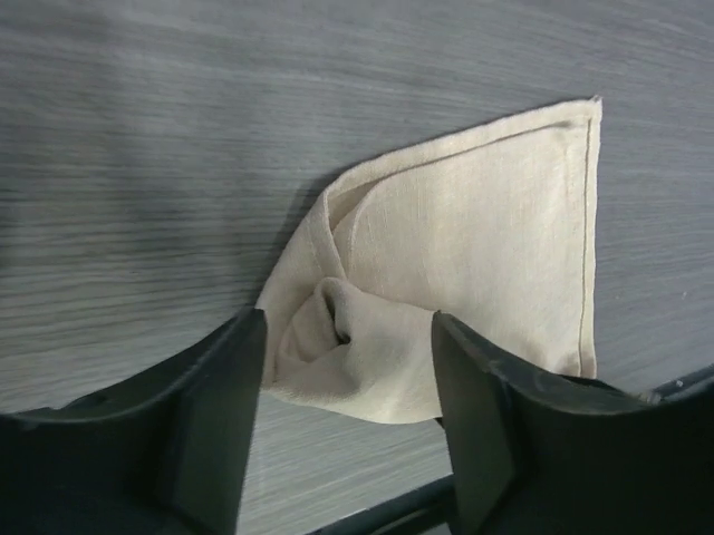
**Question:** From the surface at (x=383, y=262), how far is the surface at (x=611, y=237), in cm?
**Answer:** 18.4 centimetres

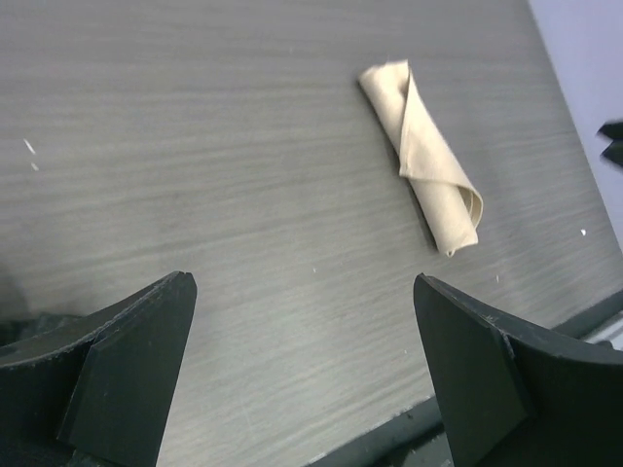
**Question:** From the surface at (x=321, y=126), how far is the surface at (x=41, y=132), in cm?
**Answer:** 27.7 centimetres

